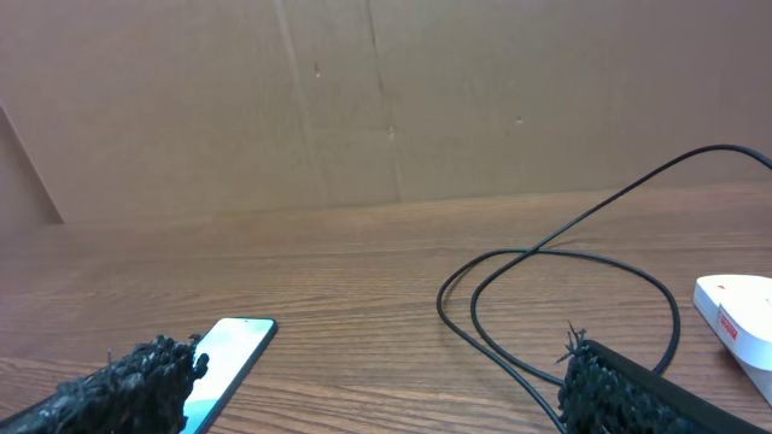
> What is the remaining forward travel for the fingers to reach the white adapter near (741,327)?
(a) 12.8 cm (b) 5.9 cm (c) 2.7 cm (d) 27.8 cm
(a)
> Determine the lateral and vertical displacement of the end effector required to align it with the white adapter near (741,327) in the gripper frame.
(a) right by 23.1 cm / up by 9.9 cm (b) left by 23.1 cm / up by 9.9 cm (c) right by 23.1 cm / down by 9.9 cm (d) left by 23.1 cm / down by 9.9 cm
(c)
